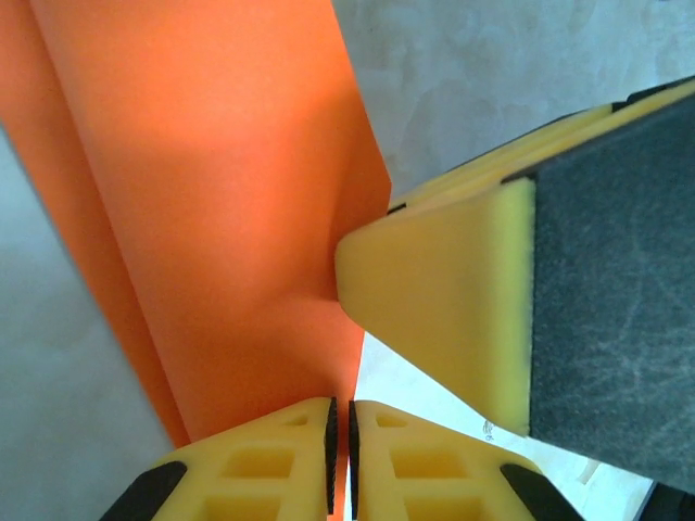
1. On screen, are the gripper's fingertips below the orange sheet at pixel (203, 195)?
Yes.
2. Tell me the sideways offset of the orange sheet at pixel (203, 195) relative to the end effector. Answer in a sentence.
To line the gripper up with the orange sheet at pixel (203, 195), it needs to move 25 mm to the left.
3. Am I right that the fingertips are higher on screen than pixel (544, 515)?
Yes.
